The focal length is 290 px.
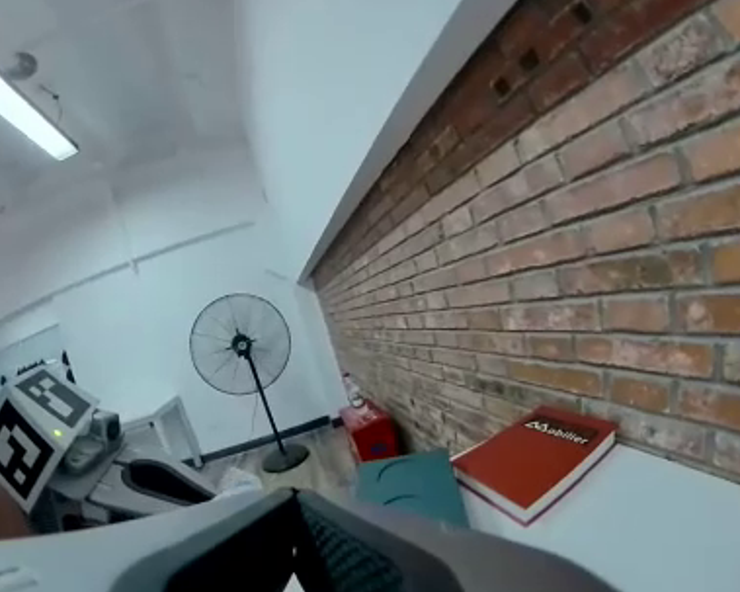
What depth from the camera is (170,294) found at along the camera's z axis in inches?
93.66

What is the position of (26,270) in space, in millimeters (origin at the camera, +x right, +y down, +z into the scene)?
(-3531, -469, 1836)

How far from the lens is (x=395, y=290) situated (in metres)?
1.156

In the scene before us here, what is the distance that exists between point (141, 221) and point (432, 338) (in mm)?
2901

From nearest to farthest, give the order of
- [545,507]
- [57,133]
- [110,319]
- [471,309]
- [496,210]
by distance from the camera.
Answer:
1. [545,507]
2. [496,210]
3. [471,309]
4. [57,133]
5. [110,319]

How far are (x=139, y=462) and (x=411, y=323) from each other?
99.0 centimetres

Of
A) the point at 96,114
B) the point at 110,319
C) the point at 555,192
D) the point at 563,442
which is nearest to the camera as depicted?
the point at 563,442

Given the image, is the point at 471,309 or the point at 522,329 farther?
the point at 471,309

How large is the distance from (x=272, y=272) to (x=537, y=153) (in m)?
2.536

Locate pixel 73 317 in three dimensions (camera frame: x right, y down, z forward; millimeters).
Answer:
(-2906, 93, 2007)

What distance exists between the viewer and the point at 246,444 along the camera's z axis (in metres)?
2.465

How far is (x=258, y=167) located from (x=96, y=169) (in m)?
1.802

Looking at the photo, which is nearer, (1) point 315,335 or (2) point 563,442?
(2) point 563,442

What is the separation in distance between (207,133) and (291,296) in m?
1.939

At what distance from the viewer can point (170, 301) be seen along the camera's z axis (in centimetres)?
237.2

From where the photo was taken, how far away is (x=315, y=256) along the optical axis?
1.810m

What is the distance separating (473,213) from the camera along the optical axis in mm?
672

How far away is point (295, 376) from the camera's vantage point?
267.2cm

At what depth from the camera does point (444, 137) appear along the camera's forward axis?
0.672 m

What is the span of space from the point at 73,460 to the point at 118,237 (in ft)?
10.416

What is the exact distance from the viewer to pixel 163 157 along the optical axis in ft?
8.071

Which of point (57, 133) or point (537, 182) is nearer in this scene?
point (537, 182)

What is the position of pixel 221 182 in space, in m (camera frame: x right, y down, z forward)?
(-1.405, -1.176, 2.640)
